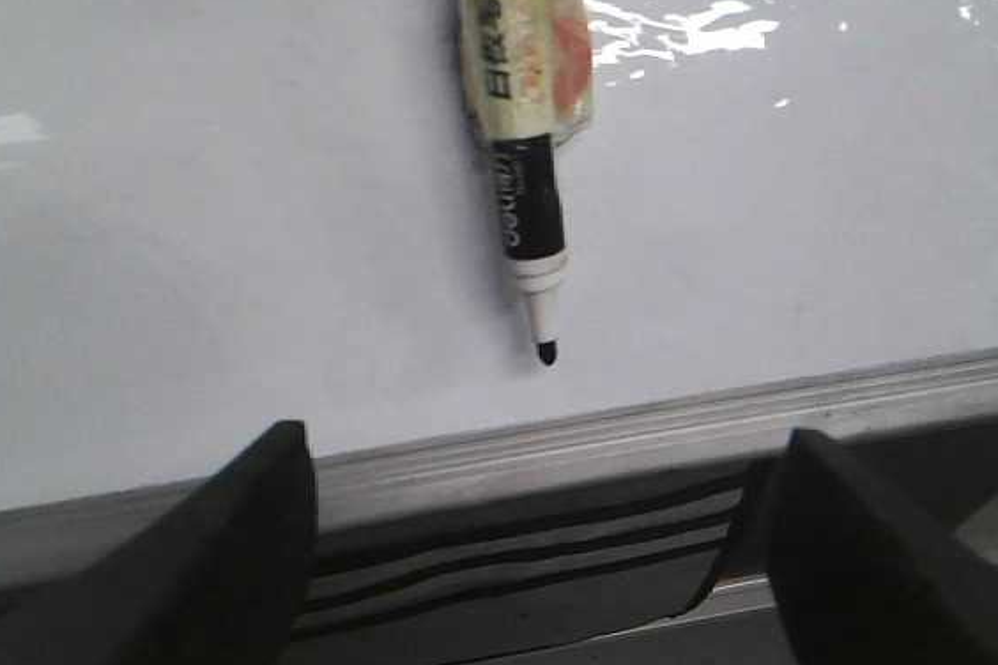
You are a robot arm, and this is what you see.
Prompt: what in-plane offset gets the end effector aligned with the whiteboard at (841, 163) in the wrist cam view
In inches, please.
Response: right 3.1 inches; up 0.4 inches

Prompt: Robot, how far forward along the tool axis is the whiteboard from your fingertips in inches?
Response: approx. 4.7 inches

